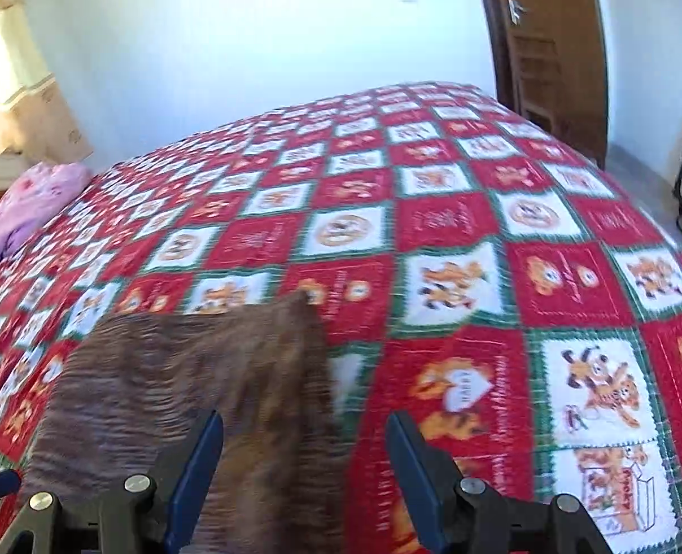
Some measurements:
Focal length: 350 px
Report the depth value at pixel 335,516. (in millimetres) 133
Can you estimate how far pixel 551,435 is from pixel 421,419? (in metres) 0.073
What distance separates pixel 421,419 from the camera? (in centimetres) 16.9
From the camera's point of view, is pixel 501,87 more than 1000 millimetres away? yep
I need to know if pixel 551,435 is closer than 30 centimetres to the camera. yep
